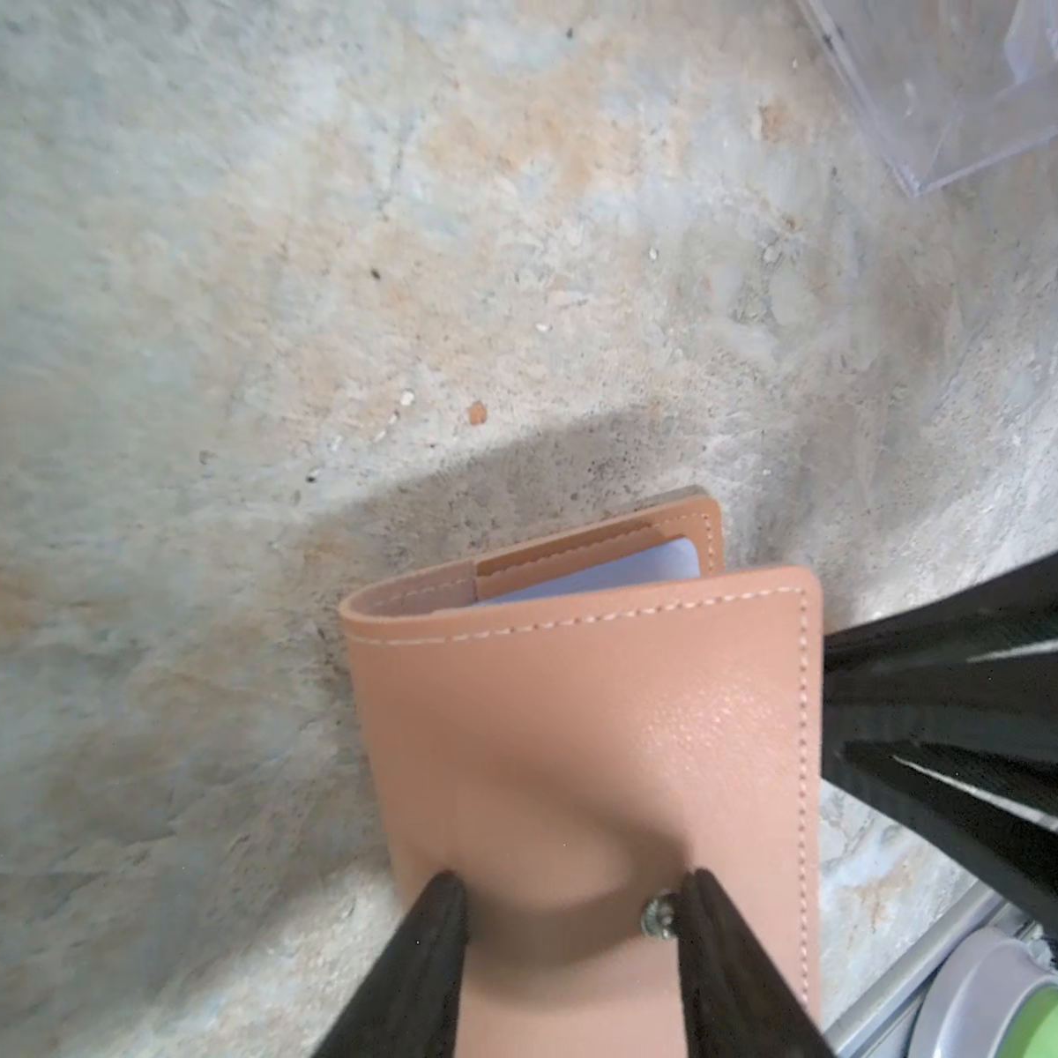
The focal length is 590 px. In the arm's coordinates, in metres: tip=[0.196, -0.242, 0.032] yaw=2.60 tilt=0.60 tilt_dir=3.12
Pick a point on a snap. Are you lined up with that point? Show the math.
Snap: at (657, 915)
Spot straight below the gripper: (564, 905)
Error right in the picture ≈ 0.010 m
Error up in the picture ≈ 0.000 m
Picture right, in the arm's axes = (cos(yaw), sin(yaw)) = (cos(2.60), sin(2.60)) = (-0.857, 0.516)
Picture up, in the arm's axes = (-sin(yaw), cos(yaw)) = (-0.516, -0.857)
Move = error right · picture right + error up · picture up = 0.010 · (-0.857, 0.516) + 0.000 · (-0.516, -0.857) = (-0.009, 0.005) m
Target = tip + move = (0.196, -0.242) + (-0.009, 0.005) = (0.187, -0.237) m
Length of the move = √((-0.009)² + 0.005²) = 0.010 m
Lined up (within 0.02 m)? 0.010 < 0.02, so yes
